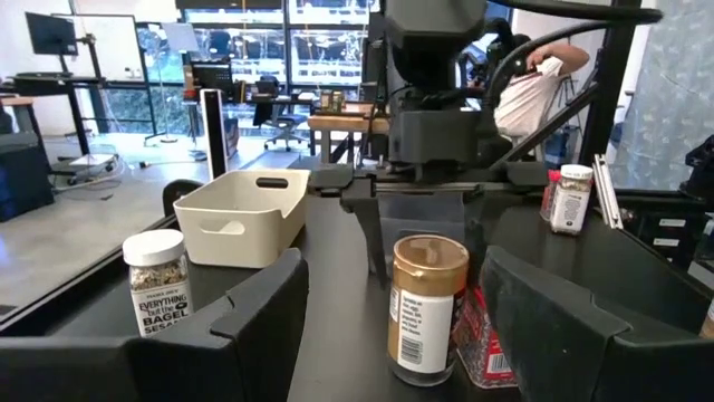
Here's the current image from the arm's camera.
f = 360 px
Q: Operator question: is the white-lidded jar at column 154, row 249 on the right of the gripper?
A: no
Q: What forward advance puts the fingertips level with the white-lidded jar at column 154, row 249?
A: The along-axis distance from the fingertips to the white-lidded jar at column 154, row 249 works out to 19.7 cm.
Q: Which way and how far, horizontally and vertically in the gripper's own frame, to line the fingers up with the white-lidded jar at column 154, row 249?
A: Aligning the claw with the white-lidded jar at column 154, row 249 in the gripper's frame takes 19.9 cm to the left and 9.5 cm down.
